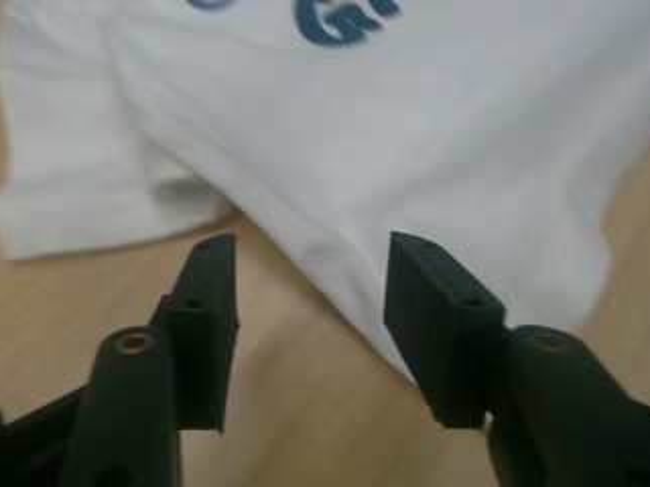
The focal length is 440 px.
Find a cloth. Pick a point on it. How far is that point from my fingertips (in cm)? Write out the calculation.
Where the fingertips would meet: pixel (304, 272), depth ≈ 11.4 cm
Cloth: pixel (449, 120), depth ≈ 17.2 cm
Ahead = object depth − fingertip depth = 17.2 − 11.4 = 5.8 cm
Right of the fingertips ≈ 6.2 cm
Down from the fingertips ≈ -5.6 cm
Straight-line distance = √(ahead² + right² + down²) = √(5.8² + 6.2² + (-5.6)²) = 10.2 cm
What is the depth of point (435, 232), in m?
0.156
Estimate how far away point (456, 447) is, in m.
0.129
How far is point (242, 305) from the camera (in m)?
0.149
